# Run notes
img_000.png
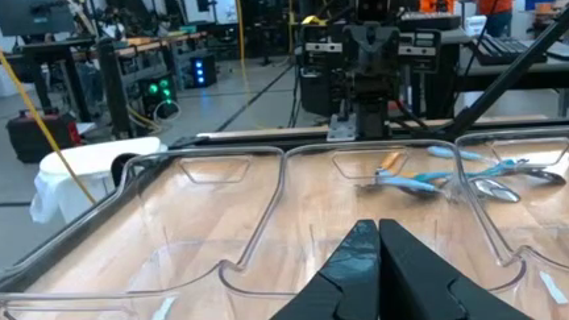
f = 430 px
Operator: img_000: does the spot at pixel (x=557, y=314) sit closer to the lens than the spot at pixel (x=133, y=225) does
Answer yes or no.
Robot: yes
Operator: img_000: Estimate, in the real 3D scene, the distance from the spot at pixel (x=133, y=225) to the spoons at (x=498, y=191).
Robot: approx 18.5 inches
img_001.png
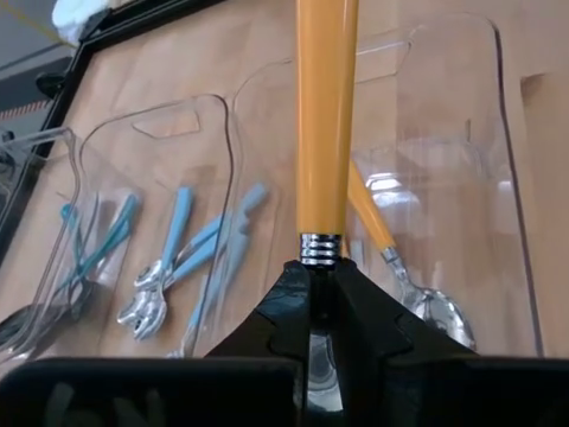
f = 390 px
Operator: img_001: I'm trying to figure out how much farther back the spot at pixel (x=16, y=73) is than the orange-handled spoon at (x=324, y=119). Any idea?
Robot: by 125.6 inches
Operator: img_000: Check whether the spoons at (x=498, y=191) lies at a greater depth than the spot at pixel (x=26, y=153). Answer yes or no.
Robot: no
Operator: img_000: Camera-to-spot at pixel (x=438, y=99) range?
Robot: Close to 42.1 inches.
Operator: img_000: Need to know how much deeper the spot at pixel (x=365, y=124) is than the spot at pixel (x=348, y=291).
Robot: Close to 27.0 inches.
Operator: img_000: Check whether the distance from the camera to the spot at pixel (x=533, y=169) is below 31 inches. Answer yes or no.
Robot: yes
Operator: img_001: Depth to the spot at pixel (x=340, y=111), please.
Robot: Close to 4.2 inches.
